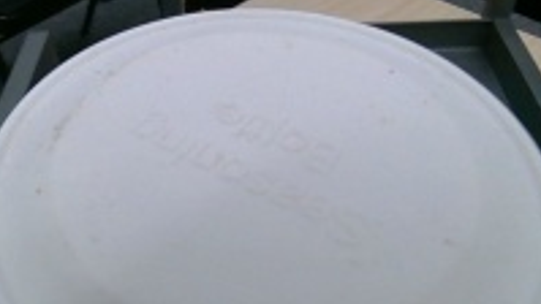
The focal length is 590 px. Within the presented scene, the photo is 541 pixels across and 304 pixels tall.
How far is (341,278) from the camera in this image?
0.227ft

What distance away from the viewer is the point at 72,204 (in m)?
0.07

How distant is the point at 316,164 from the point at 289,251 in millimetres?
14

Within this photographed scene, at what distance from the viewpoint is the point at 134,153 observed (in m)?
0.08

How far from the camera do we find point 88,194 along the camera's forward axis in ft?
0.24

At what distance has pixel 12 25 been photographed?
131.9 centimetres

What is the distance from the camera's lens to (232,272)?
0.07 meters

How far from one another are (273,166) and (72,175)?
0.03 m

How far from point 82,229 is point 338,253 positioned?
0.101ft

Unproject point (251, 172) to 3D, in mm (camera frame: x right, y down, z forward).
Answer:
(-3, 3, 78)

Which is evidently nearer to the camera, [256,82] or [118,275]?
[118,275]

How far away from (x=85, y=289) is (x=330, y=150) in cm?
3.7

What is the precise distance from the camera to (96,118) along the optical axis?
3.20 inches

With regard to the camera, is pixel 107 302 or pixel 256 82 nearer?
pixel 107 302

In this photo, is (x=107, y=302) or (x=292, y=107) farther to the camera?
(x=292, y=107)

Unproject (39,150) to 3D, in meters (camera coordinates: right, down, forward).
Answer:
(-0.031, 0.000, 0.076)

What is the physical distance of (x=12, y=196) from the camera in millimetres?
71

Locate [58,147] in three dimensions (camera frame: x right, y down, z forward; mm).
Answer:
(-29, -1, 77)

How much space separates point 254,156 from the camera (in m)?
0.08

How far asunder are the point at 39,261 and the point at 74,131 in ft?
0.07
